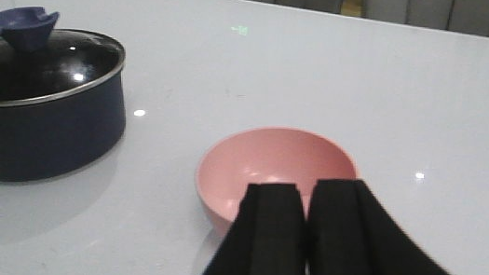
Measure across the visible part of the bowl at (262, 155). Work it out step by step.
Actual size ~ 13.6 cm
Opposite edges: (199, 193), (345, 152)
Size in the image = sqrt((345 - 199)**2 + (193 - 152)**2) = 152 px
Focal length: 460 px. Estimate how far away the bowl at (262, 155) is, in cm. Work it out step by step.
Distance from the camera = focal length * actual size / size in the image = 460 * 13.6 / 152 = 41.2 cm
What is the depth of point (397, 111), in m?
0.600
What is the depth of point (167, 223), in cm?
40.1
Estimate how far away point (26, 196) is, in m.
0.419
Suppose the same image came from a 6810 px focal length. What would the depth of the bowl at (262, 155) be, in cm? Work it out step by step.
Distance from the camera = focal length * actual size / size in the image = 6810 * 13.6 / 152 = 609.3 cm
